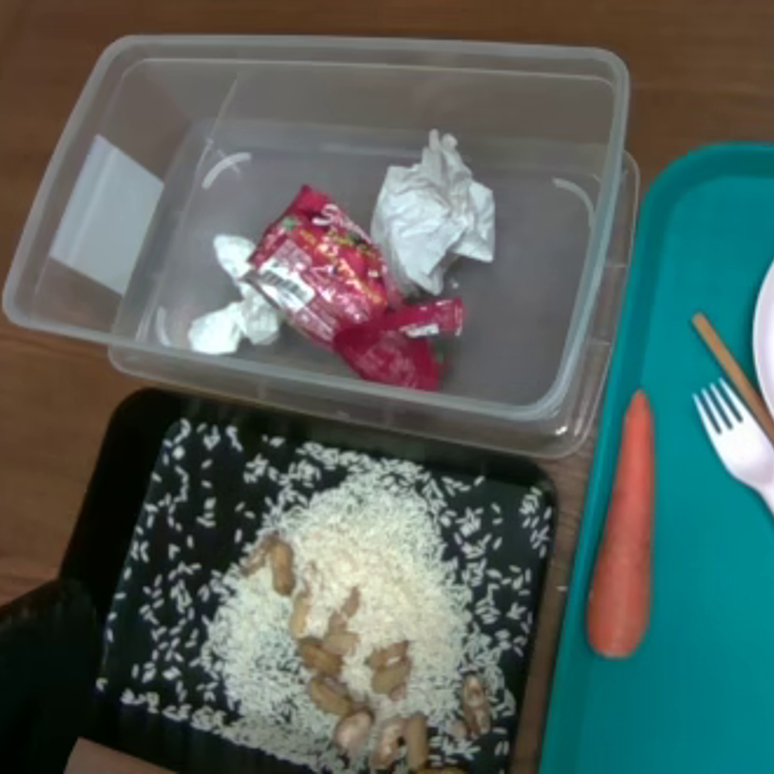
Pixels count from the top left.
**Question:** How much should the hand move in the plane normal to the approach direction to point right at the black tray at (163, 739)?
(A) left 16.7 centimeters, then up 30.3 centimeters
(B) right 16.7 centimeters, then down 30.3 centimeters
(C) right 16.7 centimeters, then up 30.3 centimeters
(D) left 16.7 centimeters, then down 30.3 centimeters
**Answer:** D

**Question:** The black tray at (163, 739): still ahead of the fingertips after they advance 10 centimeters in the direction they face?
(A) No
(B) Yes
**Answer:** B

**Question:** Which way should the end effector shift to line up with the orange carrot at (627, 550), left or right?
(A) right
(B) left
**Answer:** A

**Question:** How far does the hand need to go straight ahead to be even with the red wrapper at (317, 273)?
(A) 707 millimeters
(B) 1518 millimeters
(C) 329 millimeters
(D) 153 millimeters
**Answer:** C

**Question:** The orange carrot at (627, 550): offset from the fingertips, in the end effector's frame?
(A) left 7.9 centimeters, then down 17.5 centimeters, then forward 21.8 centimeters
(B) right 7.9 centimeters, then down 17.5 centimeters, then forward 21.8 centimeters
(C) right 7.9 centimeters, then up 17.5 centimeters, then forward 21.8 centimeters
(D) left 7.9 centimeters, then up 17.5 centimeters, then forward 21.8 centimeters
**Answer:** B

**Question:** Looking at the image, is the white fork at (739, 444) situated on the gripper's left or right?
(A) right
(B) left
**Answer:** A

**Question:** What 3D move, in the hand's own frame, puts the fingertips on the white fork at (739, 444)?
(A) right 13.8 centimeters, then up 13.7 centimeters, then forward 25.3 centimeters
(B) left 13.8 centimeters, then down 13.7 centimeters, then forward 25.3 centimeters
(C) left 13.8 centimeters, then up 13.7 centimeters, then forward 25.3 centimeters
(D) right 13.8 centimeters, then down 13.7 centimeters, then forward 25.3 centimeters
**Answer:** D

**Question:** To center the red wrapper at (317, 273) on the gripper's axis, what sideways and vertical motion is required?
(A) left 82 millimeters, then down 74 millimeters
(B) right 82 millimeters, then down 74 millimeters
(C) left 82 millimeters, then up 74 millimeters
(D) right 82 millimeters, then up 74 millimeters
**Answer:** A

